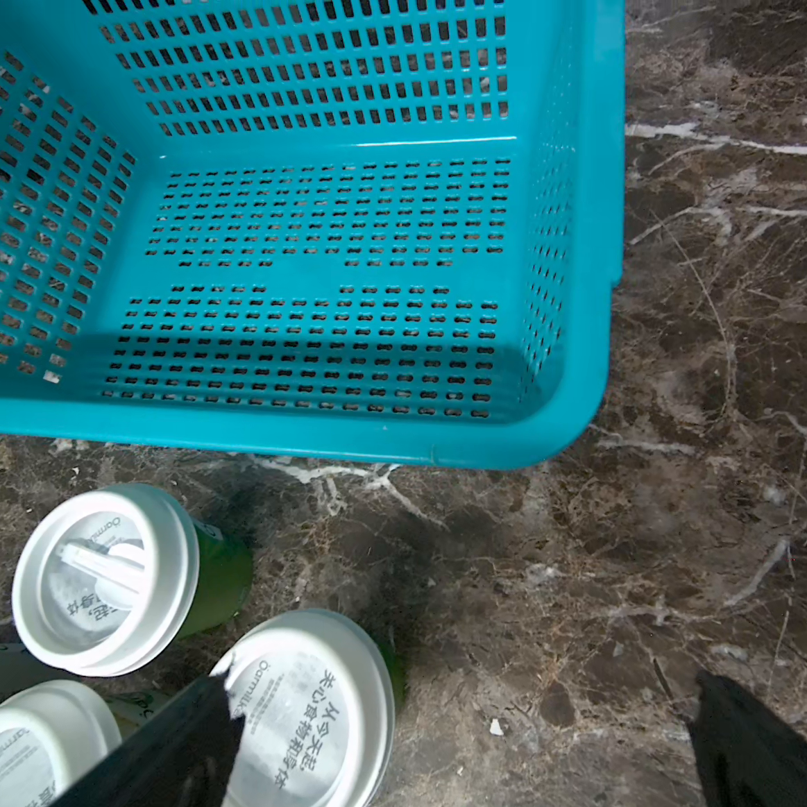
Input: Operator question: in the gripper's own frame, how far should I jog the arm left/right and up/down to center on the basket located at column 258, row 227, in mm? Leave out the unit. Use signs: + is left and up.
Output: +140, +60
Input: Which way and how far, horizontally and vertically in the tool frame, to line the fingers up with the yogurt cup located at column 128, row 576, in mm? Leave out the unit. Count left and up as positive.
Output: +136, -49
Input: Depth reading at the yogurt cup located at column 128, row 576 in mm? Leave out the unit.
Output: 191
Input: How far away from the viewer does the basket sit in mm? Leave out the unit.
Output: 322
